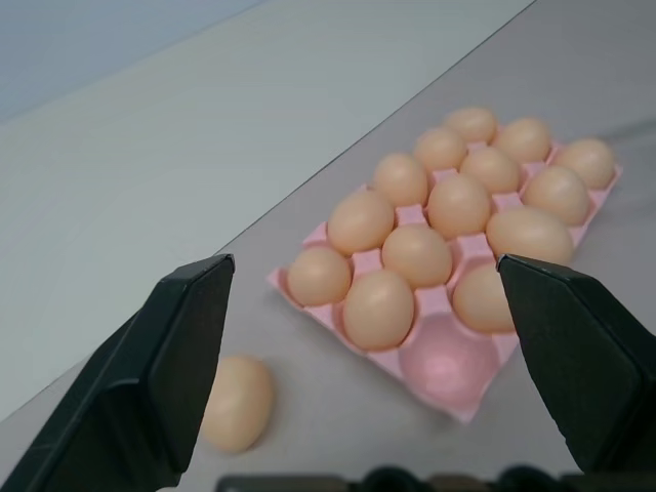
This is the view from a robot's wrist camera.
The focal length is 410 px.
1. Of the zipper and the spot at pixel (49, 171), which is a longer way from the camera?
I can't tell, because I don't see any zipper.
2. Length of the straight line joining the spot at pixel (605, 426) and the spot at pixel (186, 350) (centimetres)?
around 7.2 cm
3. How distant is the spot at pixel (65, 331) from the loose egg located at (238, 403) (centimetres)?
around 15.6 cm
